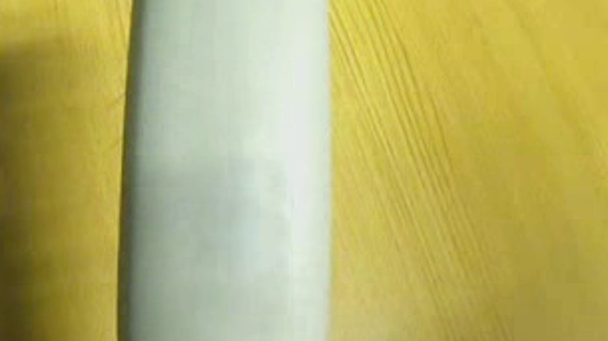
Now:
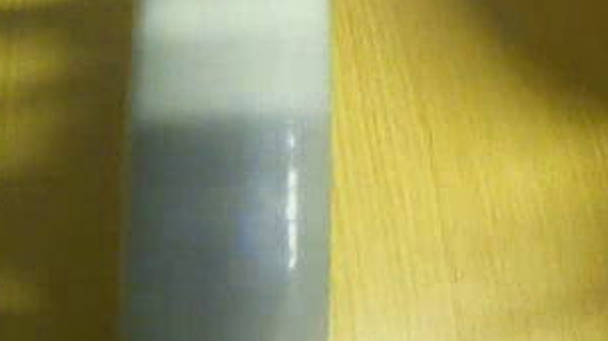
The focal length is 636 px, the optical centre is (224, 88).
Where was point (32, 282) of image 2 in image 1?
out of view
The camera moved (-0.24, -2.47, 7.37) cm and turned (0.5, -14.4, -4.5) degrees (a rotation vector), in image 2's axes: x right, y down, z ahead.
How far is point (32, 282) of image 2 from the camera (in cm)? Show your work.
In image 1: out of view, so can't triangulate
Depth ≈ 18.0 cm
